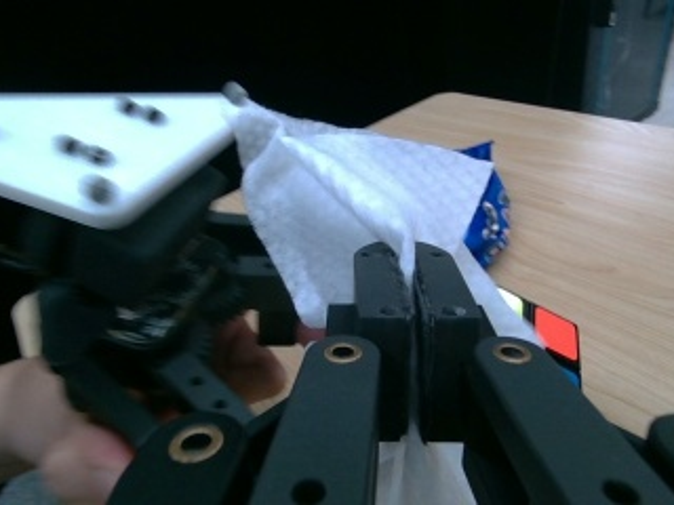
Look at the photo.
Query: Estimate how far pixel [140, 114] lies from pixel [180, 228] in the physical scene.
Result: Approximately 3.2 cm.
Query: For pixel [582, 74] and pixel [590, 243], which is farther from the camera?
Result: Pixel [582, 74].
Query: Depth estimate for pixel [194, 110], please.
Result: Approximately 13.0 cm.
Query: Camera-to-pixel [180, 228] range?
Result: Approximately 12.3 cm.
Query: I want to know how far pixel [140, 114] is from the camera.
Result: Approximately 12.4 cm.
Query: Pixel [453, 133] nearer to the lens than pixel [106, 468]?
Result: No.
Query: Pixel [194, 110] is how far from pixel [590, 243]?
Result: Approximately 31.1 cm.
